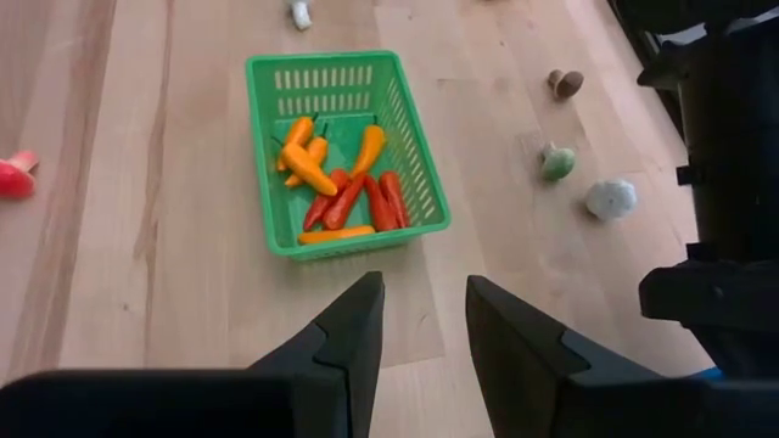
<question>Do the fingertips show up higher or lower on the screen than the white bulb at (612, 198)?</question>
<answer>Lower</answer>
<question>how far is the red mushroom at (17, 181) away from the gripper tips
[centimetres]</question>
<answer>~29.3 cm</answer>
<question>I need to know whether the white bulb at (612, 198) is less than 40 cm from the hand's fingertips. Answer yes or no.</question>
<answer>Yes</answer>
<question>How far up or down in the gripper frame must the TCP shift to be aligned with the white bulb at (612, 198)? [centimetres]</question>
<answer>4.1 cm down</answer>
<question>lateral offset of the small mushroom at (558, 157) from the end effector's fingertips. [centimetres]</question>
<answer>12.8 cm to the right</answer>
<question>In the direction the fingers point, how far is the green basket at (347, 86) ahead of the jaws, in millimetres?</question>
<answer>~237 mm</answer>
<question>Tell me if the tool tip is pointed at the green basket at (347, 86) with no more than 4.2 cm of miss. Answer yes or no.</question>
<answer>No</answer>
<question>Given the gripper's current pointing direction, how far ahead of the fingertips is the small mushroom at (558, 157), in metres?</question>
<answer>~0.237 m</answer>
